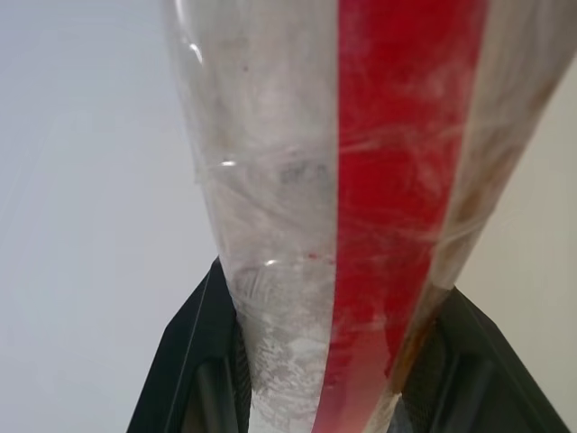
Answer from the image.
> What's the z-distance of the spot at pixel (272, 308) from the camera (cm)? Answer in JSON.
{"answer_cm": 6.7}
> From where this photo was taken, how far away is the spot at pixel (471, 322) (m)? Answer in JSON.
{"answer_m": 0.068}
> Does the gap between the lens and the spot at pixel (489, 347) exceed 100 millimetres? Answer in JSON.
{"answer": false}
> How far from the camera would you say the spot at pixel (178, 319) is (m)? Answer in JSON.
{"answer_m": 0.069}
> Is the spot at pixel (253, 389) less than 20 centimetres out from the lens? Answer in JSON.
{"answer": true}
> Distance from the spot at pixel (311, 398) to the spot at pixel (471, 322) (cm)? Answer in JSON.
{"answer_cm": 3.6}
